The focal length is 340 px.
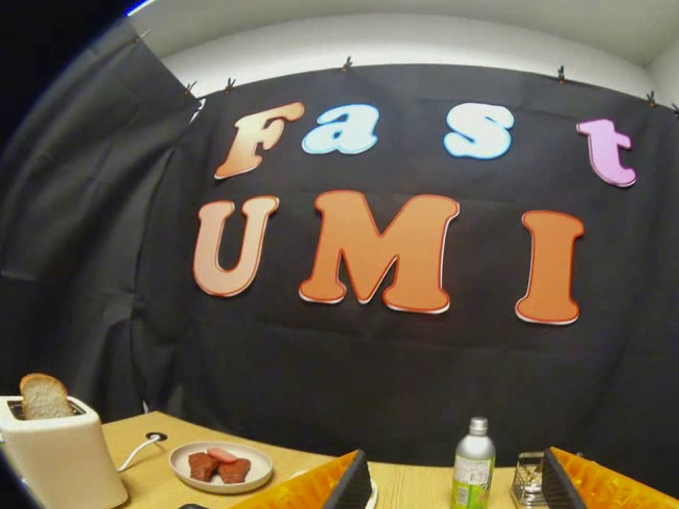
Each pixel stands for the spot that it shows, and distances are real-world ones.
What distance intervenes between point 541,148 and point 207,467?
1178 millimetres

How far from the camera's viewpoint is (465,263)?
2.508 ft

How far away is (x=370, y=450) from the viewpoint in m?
0.703

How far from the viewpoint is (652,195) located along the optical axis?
66.9 centimetres

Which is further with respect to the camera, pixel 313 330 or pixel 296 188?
pixel 296 188

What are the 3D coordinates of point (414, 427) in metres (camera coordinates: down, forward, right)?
(0.458, 0.685, 0.151)

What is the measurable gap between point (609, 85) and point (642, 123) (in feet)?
1.087

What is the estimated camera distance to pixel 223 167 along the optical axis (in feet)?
3.821

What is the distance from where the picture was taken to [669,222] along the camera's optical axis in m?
0.622

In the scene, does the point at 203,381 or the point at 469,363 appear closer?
the point at 469,363

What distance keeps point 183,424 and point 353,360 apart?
51.7cm

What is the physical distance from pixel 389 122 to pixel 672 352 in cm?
111.1

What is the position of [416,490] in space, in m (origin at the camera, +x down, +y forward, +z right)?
(0.468, 0.452, 0.098)

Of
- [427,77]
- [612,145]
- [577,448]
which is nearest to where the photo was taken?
[577,448]

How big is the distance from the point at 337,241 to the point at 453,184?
344 mm

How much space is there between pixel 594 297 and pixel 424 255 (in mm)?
437

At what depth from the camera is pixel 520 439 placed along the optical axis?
59.0 cm

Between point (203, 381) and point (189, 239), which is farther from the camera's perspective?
point (189, 239)

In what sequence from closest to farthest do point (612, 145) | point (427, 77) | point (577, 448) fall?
point (577, 448) < point (612, 145) < point (427, 77)

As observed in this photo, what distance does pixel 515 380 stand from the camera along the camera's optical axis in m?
0.642

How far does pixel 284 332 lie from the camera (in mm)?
869

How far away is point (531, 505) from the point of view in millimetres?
315

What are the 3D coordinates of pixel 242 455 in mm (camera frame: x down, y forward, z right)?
(439, 575, -241)
